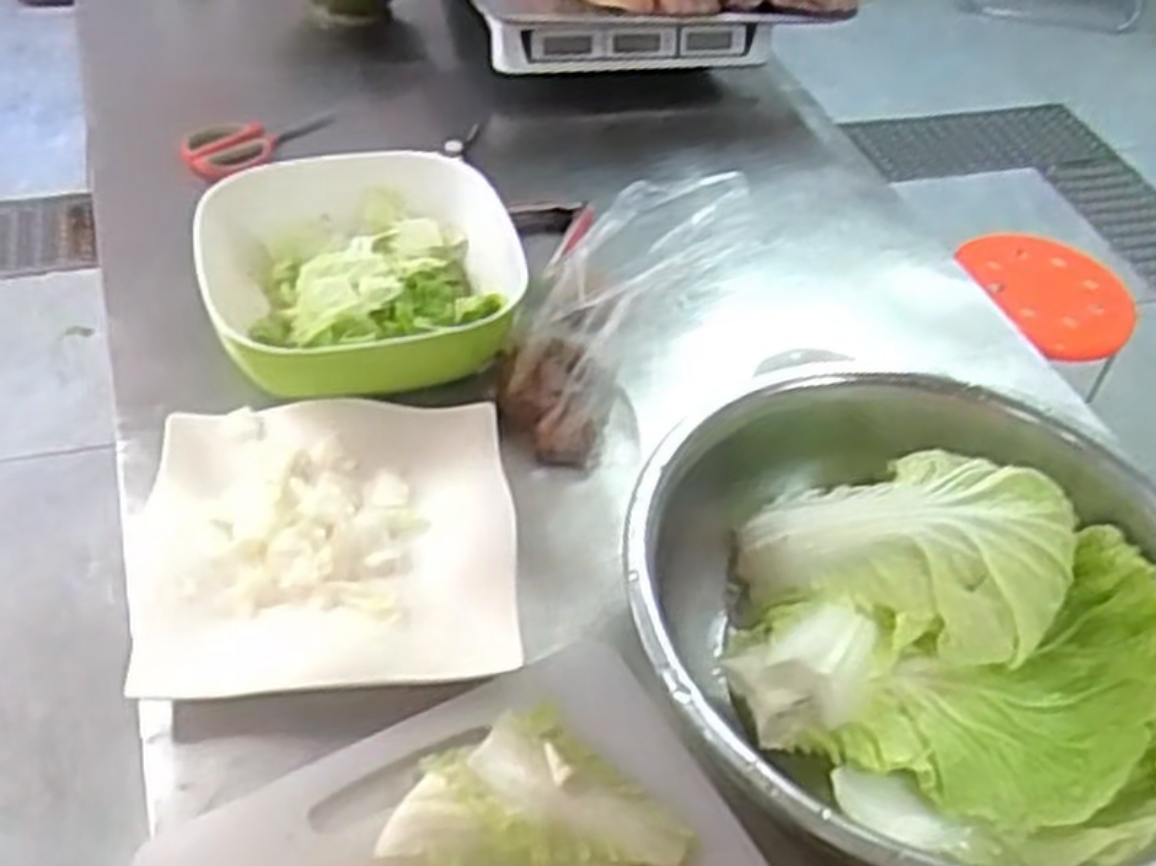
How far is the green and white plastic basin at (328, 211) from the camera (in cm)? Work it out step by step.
Edge pixels: (196, 273), (528, 273)
True size ~ 27.7 cm
Size in pixels = 528 - 196 = 332 px
Focal length ~ 1160 px
Depth = focal length * true size / size in pixels = 1160 * 27.7 / 332 = 96.8 cm
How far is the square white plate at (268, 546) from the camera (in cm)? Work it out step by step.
Edge pixels: (125, 549), (517, 549)
True size ~ 27.1 cm
Size in pixels = 517 - 125 = 392 px
Depth = focal length * true size / size in pixels = 1160 * 27.1 / 392 = 80.2 cm
